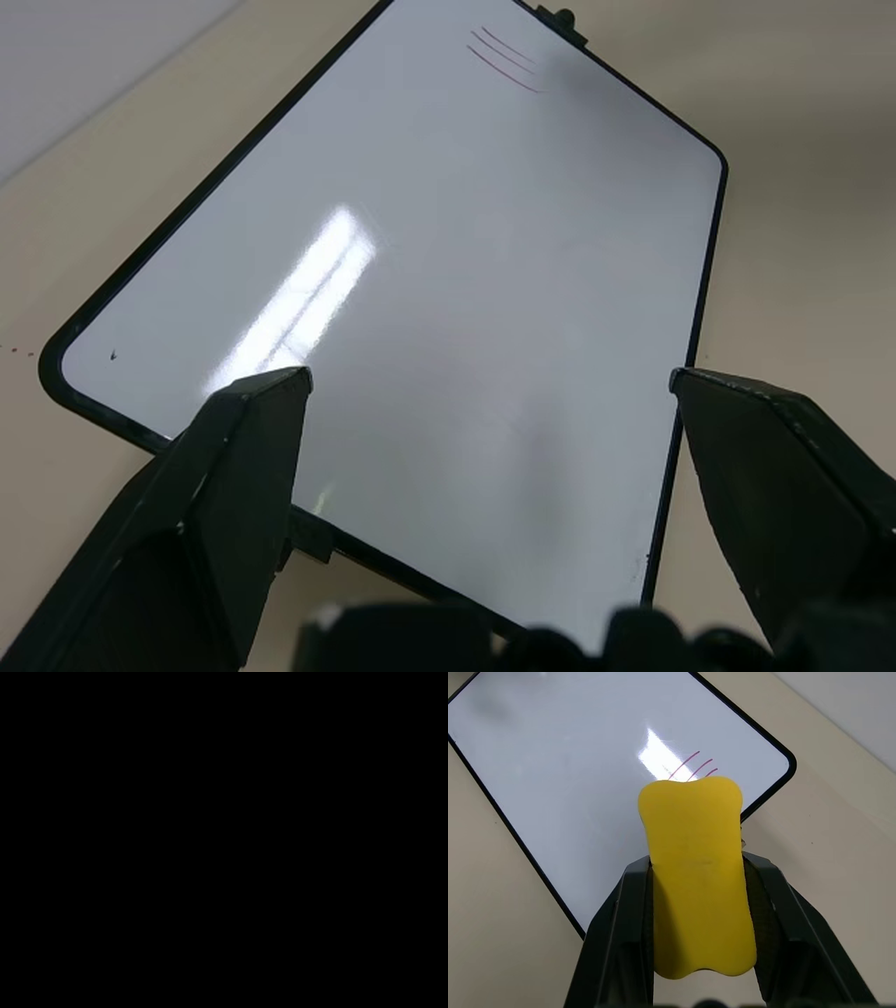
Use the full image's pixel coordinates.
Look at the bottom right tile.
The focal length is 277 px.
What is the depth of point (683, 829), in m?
0.092
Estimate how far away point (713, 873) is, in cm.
8.8
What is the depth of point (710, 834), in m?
0.091
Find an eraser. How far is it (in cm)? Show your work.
Location: (698, 875)
Edges: (688, 781), (706, 969)
Size in pixels = √((706 - 688)² + (969 - 781)²) = 189 px
Actual size ≈ 6.1 cm
Depth = focal length · actual size / size in pixels = 277 · 6.1 / 189 = 8.9 cm
